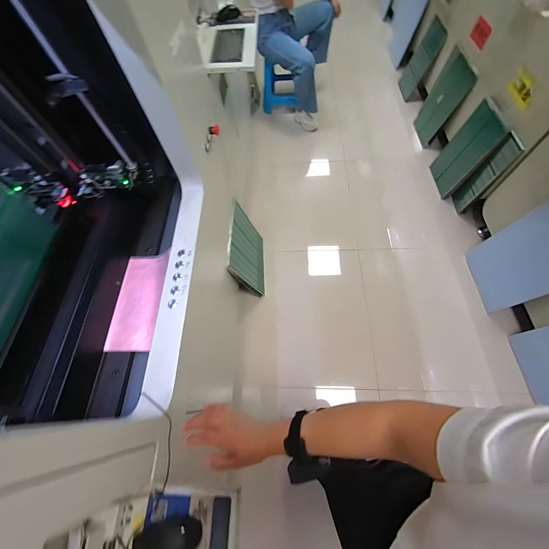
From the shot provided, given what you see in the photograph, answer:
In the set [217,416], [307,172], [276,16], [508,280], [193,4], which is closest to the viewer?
[217,416]

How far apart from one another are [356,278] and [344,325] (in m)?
0.30

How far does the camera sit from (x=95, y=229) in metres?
0.81

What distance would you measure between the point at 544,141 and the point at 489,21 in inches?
30.52

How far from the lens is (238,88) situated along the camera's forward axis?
68.61 inches

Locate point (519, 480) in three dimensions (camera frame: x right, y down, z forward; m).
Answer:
(0.185, 0.156, 0.189)

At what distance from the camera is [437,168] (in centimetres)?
164.4

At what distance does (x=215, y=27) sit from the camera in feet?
3.52

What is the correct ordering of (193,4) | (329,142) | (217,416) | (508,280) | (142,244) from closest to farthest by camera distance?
1. (217,416)
2. (142,244)
3. (193,4)
4. (508,280)
5. (329,142)

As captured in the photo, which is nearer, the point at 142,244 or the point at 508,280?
the point at 142,244

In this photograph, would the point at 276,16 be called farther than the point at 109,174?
Yes

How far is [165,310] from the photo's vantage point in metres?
0.68

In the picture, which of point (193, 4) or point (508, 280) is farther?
point (508, 280)

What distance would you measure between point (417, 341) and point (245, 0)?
2542mm

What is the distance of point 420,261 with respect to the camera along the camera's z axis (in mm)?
1427

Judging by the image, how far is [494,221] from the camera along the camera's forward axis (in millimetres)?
1373

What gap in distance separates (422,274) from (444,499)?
4.524 ft

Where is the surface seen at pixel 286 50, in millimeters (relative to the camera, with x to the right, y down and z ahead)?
(85, -1524, 1700)

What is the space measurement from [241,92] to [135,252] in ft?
5.13

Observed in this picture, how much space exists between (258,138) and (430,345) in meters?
2.14

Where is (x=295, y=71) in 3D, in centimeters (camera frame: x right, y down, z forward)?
(14.8, -144.1, 177.7)

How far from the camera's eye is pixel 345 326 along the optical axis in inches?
59.58

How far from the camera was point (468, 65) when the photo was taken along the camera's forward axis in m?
1.46
